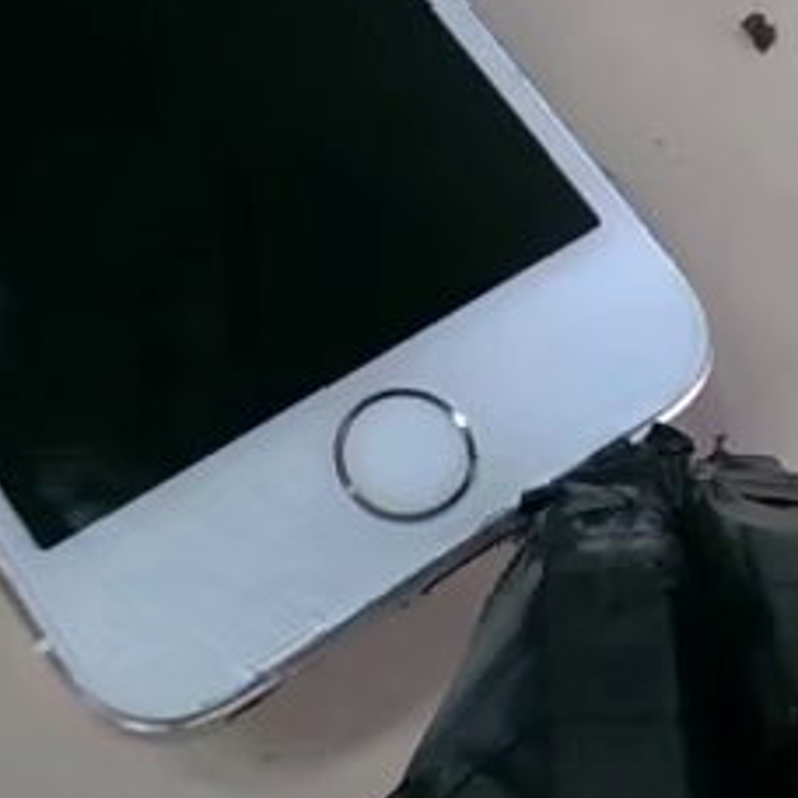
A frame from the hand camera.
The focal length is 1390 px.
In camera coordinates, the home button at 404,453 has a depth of 0.107m.
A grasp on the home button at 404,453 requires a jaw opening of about 0.011m.
